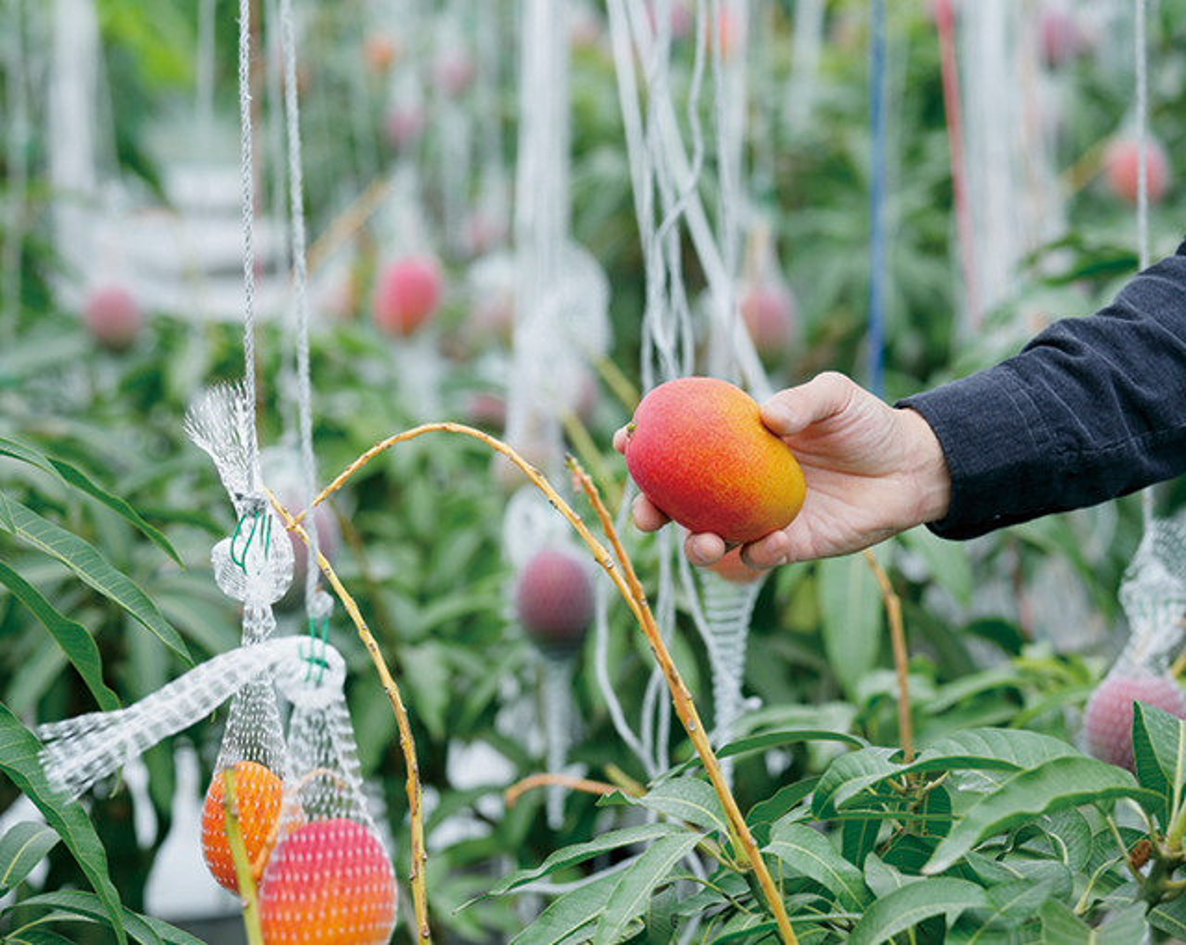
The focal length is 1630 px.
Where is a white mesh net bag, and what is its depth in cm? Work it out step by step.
Position in the image: (256, 590)
Edges: (234, 386), (238, 886)
Size in pixels = √((238 − 234)² + (886 − 386)²) = 500 px
True size ≈ 33.9 cm
Depth = focal length × true size ÷ size in pixels = 1630 × 33.9 ÷ 500 = 110.5 cm
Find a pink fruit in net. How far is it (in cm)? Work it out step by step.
Position in the image: (555, 601)
Edges: (551, 549), (560, 655)
Size in pixels = √((560 − 551)² + (655 − 549)²) = 106 px
True size ≈ 11.4 cm
Depth = focal length × true size ÷ size in pixels = 1630 × 11.4 ÷ 106 = 175.3 cm
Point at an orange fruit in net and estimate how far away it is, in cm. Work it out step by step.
Position in the image: (251, 819)
Edges: (215, 879), (262, 766)
Size in pixels = √((262 − 215)² + (879 − 766)²) = 122 px
True size ≈ 8.1 cm
Depth = focal length × true size ÷ size in pixels = 1630 × 8.1 ÷ 122 = 108.2 cm
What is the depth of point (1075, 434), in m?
1.298
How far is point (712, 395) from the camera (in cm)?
120.9
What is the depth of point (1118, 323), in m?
1.309
